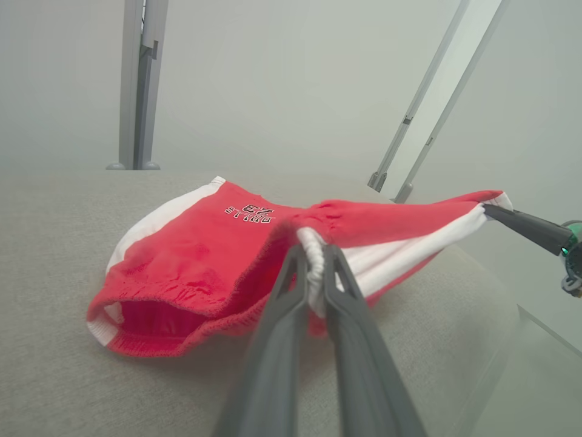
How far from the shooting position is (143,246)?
25.4cm

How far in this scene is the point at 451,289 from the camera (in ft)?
1.413

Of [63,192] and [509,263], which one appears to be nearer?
[63,192]

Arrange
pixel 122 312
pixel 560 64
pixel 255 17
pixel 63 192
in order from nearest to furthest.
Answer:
1. pixel 122 312
2. pixel 63 192
3. pixel 255 17
4. pixel 560 64

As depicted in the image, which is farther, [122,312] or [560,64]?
[560,64]

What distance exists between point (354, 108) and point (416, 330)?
0.873 metres

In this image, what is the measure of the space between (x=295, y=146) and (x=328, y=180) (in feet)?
1.162

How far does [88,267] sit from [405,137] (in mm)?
1297

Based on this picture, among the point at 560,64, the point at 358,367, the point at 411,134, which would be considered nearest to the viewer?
the point at 358,367

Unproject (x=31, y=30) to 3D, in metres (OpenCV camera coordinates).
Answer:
(-0.413, -0.300, 0.499)

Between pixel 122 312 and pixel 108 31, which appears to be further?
pixel 108 31

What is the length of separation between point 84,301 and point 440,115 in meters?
1.302

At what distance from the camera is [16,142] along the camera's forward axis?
0.567m

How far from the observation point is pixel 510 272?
1.057 metres

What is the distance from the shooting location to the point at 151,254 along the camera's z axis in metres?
0.246

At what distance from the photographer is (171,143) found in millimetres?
745

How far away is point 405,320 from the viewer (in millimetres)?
340

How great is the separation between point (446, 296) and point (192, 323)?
366 millimetres

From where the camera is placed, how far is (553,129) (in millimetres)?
899

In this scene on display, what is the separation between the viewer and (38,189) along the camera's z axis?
338mm

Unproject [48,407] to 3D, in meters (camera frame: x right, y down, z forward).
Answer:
(-0.140, 0.108, 0.171)

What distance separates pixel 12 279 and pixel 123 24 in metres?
0.530

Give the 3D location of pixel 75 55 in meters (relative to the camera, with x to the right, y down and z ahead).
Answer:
(-0.375, -0.285, 0.551)
